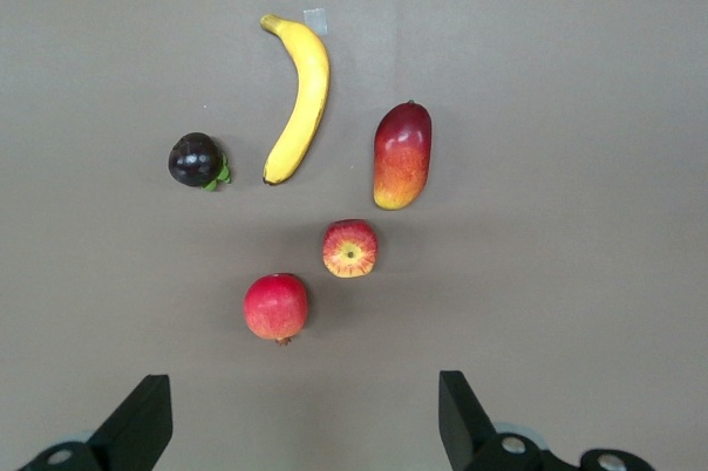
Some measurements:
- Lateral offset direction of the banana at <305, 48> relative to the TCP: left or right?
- Hmm, left.
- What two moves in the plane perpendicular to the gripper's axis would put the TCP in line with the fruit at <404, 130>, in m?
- The sideways and vertical offset from the gripper's axis to the fruit at <404, 130> is 0.083 m to the right and 0.120 m up.
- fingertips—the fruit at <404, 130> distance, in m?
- The fruit at <404, 130> is 0.363 m away.
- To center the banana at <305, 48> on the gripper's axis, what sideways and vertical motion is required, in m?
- Shift 0.024 m to the left and 0.210 m up.
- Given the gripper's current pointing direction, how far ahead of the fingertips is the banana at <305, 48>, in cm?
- Looks like 35.1 cm.
